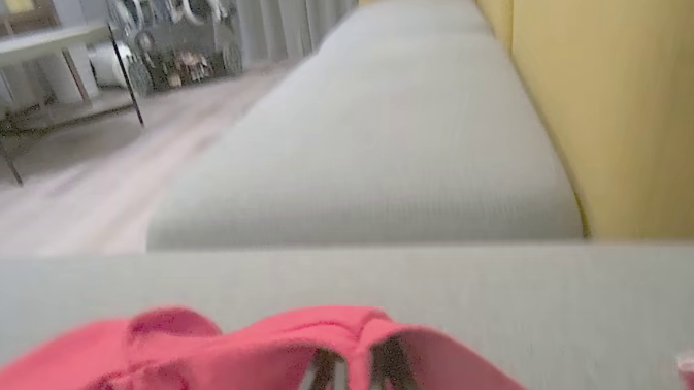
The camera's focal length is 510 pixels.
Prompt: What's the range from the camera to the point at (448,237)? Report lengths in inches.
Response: about 23.0 inches

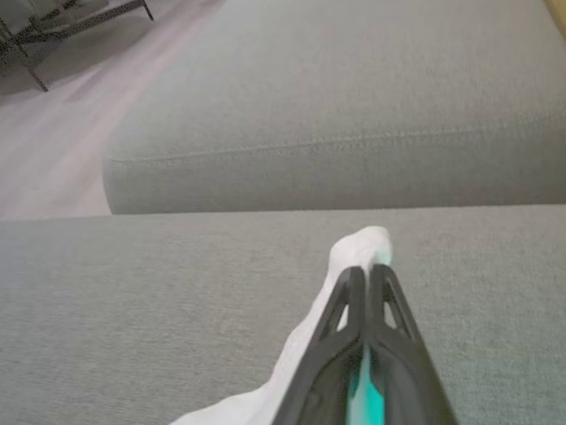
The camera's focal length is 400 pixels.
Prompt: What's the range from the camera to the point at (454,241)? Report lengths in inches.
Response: about 8.2 inches

